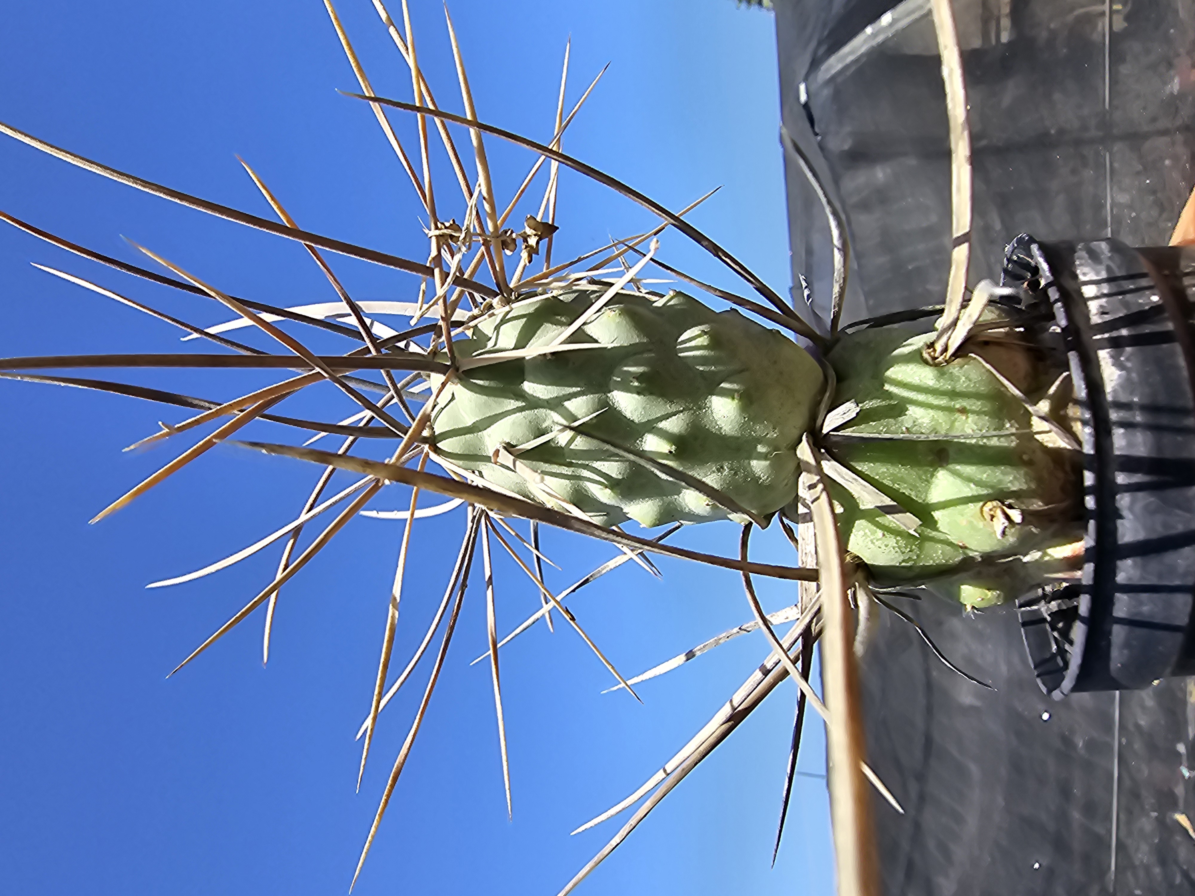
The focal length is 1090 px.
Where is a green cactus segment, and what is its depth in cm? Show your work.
Location: (640, 402)
Endpoints: (439, 402), (812, 412)
Span in the image = √((812 - 439)² + (412 - 402)²) = 373 px
True span ≈ 5.7 cm
Depth = focal length · true span / span in the image = 1090 · 5.7 / 373 = 16.7 cm
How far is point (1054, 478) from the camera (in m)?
0.171
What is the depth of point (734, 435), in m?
0.166
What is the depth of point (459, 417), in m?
0.171
